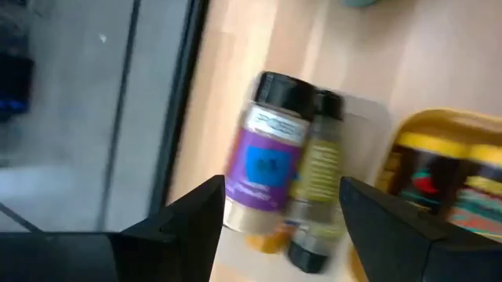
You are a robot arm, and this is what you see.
The gap between the jaw tips and the purple label at pixel x=263, y=165 is about 2.6 inches.
The side of the gripper that the yellow-green label at pixel x=318, y=180 is on is the right.
The yellow-green label at pixel x=318, y=180 appears at a camera distance of 7.5 inches.
Relative to the jaws, the side-to-side position of the yellow tray at pixel x=447, y=133 is 5.3 inches right.
